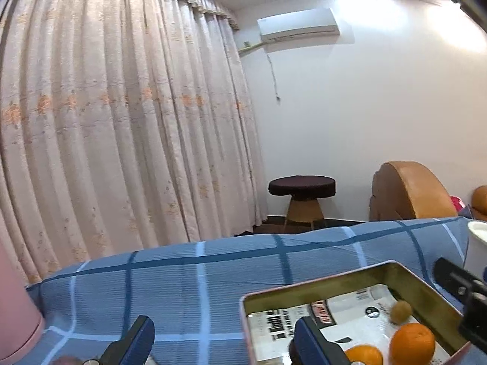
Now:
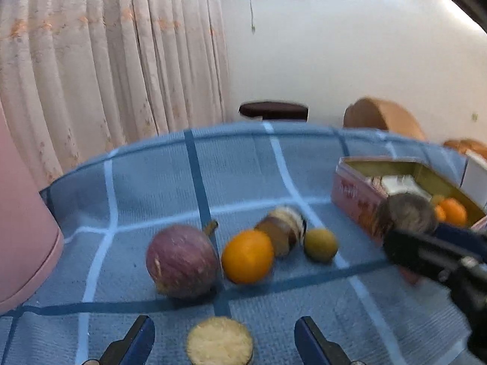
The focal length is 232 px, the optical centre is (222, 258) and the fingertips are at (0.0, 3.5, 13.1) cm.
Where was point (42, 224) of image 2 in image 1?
[24, 318]
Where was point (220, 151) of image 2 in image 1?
[151, 278]
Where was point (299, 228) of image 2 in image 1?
out of view
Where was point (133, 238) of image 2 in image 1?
[76, 347]
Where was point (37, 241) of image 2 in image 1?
[19, 329]
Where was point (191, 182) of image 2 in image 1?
[123, 309]
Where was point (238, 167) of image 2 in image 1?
[163, 296]
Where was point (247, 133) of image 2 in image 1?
[178, 258]
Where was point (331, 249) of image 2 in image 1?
out of view
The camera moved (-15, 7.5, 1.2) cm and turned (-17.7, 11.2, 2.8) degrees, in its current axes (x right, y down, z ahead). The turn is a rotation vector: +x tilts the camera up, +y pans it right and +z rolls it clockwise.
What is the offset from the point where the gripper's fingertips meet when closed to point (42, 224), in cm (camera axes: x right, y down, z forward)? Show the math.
Same point in image 1: (24, 318)
Lens distortion: too large to triangulate
Depth ≈ 18.8 cm
Right of the camera ≈ -19.1 cm
Down from the camera ≈ -3.6 cm
From the fingertips = (right, down, depth) - fingertips = (-19.1, -3.6, 18.8) - (0.0, 3.5, 13.1) = (-19.1, -7.1, 5.7) cm
Between the fingers? no
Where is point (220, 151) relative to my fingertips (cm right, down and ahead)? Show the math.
Same point in image 1: (151, 278)
Lens distortion: small
Without the rotation = (151, 278) rotated by (17.7, -11.2, -2.8) degrees = (95, 209)
Parallax in x = 95 - 220 = -125 px
Pixels from centre = 95 - 222 = -127 px
Depth = (focal length * move right - pixels from centre * move ahead) / parallax = (232 * (-15) - (-127) * 1.2) / (-125) = (-3480 - (-152.4)) / (-125) = -3327.6 / (-125) = 26.6 cm
Right of the camera ≈ -0.3 cm
Down from the camera ≈ -13.3 cm
From the fingertips = (right, down, depth) - fingertips = (-0.3, -13.3, 26.6) - (0.0, 3.5, 13.1) = (-0.3, -16.8, 13.5) cm
Between the fingers? no
